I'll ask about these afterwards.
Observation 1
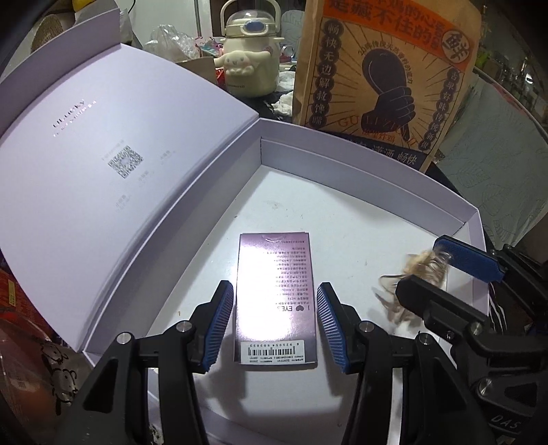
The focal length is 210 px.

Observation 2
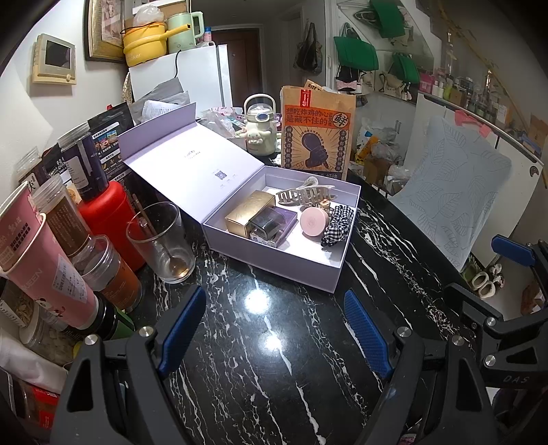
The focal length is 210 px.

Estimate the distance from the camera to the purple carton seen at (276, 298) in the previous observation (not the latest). 12.3 cm
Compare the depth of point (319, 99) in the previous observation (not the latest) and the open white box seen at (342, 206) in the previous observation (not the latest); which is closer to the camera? point (319, 99) in the previous observation (not the latest)
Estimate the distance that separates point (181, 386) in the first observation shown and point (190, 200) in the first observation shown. 11.0 cm
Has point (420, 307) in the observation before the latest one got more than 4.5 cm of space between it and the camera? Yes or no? yes
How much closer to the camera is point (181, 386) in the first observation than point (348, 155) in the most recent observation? 37.4 cm
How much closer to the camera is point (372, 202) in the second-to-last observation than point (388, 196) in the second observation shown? 126.6 cm
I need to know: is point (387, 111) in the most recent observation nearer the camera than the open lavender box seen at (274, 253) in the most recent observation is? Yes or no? no
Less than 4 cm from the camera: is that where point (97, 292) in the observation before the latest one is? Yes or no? no
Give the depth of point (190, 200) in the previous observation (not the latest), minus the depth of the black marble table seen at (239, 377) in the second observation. -8.0 cm
